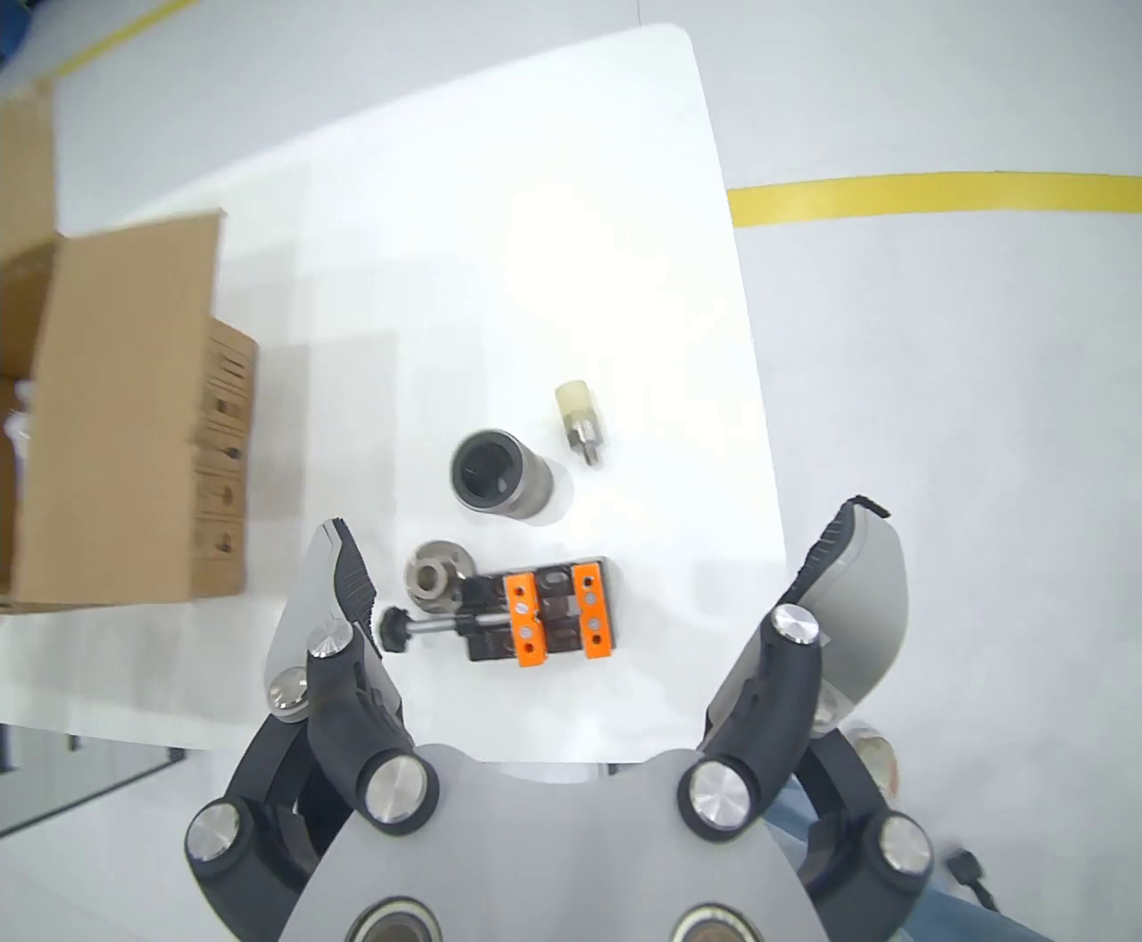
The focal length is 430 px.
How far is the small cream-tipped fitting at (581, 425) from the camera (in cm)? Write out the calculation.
True size ≈ 6.4 cm
Opposite edges: (569, 382), (594, 466)
Size in the image = sqrt((594 - 569)^2 + (466 - 382)^2) = 88 px
Depth = focal length * true size / size in the image = 430 * 6.4 / 88 = 31.3 cm
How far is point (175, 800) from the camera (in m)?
1.01
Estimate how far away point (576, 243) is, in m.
0.35
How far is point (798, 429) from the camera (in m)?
0.87
